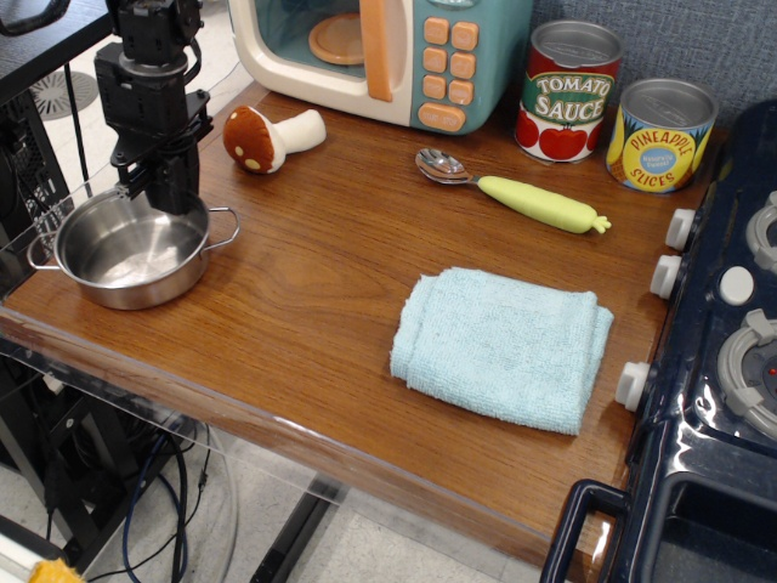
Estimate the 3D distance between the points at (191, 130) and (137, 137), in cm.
4.6
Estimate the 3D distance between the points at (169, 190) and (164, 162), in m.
0.02
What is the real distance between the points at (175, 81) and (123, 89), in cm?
3.2
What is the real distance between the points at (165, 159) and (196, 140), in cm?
3.2
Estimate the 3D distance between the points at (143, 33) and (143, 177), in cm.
8.9
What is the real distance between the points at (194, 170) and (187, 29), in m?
0.10
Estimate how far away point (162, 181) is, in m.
0.49
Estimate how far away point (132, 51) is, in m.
0.44
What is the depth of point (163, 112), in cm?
45.9
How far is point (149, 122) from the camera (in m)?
0.47
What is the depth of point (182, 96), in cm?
47.3
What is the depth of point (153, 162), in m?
0.48
